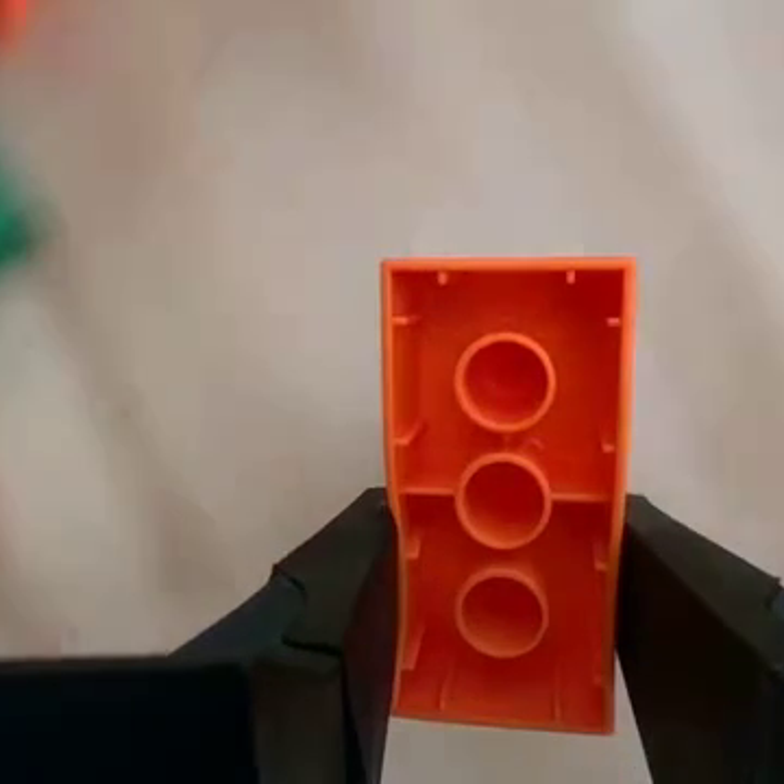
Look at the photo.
[INFO] width of the orange brick: 3.0 cm
[INFO] physical length of the orange brick: 6.4 cm
[INFO] the orange brick z distance from camera: 9.4 cm
